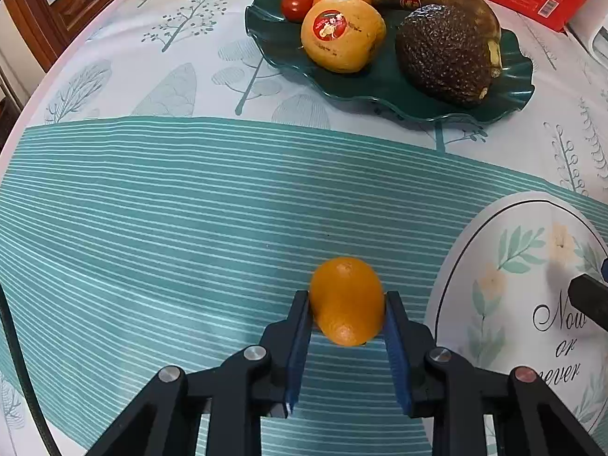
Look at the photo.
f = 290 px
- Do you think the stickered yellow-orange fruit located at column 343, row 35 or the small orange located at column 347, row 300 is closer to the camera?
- The small orange.
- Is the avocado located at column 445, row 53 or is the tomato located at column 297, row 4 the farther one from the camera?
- The tomato.
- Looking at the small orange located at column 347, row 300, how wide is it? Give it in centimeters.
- Approx. 2.9cm.
